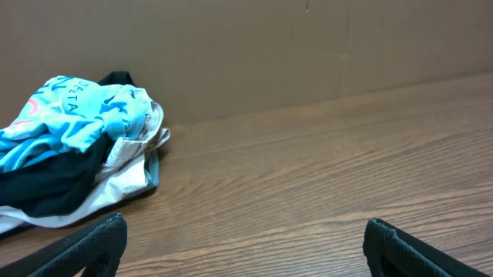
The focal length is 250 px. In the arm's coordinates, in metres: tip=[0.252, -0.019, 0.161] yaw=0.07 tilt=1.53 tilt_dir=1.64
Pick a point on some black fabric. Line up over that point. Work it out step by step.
Black fabric: at (45, 188)
Where the gripper would land: below the picture
Gap right in the picture ≈ -0.258 m
Gap up in the picture ≈ 0.171 m
Picture right, in the arm's axes = (cos(yaw), sin(yaw)) = (cos(0.07), sin(0.07)) = (0.998, 0.070)
Picture up, in the arm's axes = (-sin(yaw), cos(yaw)) = (-0.070, 0.998)
Move = gap right × picture right + gap up × picture up = -0.258 × (0.998, 0.070) + 0.171 × (-0.070, 0.998) = (-0.269, 0.153) m
Target = tip + move = (0.252, -0.019) + (-0.269, 0.153) = (-0.017, 0.134) m
Distance to move = √((-0.269)² + 0.153²) = 0.309 m
Lined up before the move (within 0.02 m)? 0.309 ≥ 0.02, so no
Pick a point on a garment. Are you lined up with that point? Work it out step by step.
Garment: at (75, 108)
Where the gripper would land: below the picture
Gap right in the picture ≈ -0.278 m
Gap up in the picture ≈ 0.304 m
Picture right, in the arm's axes = (cos(yaw), sin(yaw)) = (cos(0.07), sin(0.07)) = (0.998, 0.070)
Picture up, in the arm's axes = (-sin(yaw), cos(yaw)) = (-0.070, 0.998)
Move = gap right × picture right + gap up × picture up = -0.278 × (0.998, 0.070) + 0.304 × (-0.070, 0.998) = (-0.299, 0.284) m
Target = tip + move = (0.252, -0.019) + (-0.299, 0.284) = (-0.047, 0.265) m
Distance to move = √((-0.299)² + 0.284²) = 0.412 m
Lined up (within 0.02 m)? 0.412 ≥ 0.02, so no
